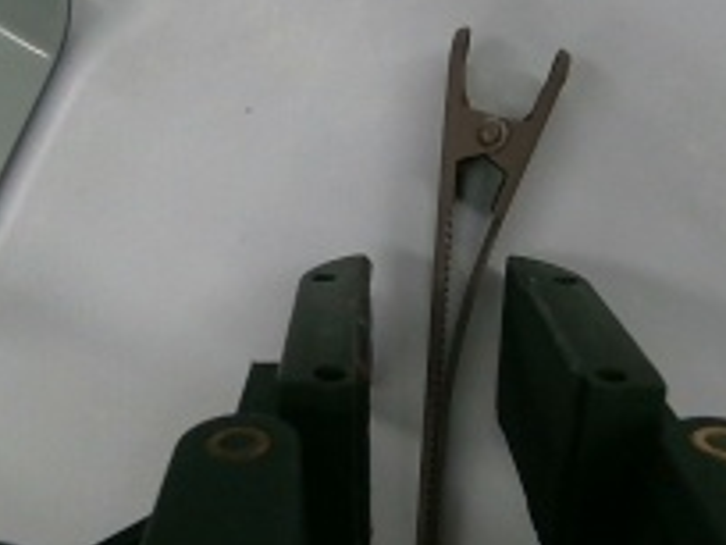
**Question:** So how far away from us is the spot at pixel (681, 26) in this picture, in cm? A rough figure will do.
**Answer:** 11 cm

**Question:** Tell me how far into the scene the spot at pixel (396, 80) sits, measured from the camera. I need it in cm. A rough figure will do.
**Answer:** 11 cm

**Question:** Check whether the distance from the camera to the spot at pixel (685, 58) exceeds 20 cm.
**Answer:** no

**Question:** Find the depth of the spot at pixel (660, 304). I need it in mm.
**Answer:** 108 mm

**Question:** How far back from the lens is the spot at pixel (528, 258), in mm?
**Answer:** 108 mm

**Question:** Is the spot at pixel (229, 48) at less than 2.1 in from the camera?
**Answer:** no

